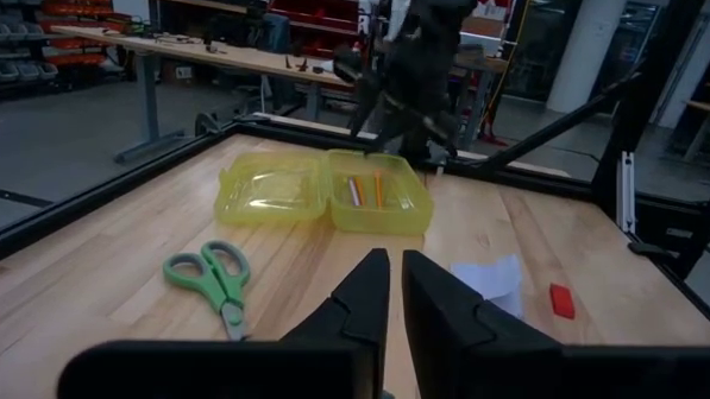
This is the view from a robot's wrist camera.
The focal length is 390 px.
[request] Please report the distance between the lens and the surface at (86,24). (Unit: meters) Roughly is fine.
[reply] 3.3m
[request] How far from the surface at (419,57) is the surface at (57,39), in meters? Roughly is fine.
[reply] 4.3m
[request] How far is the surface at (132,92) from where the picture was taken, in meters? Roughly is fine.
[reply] 4.1m
